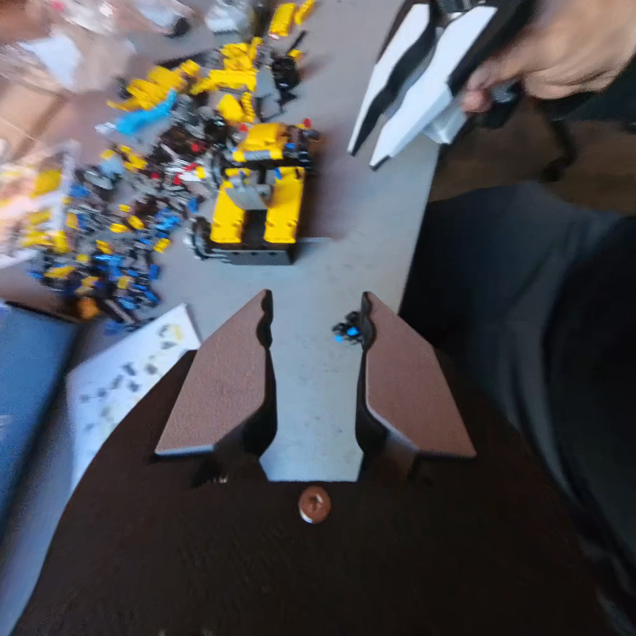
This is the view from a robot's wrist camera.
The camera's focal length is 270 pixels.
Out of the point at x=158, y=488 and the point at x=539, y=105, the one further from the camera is the point at x=539, y=105.
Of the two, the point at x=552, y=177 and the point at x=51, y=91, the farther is the point at x=552, y=177.
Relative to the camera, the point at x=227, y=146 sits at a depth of 30.4 centimeters.
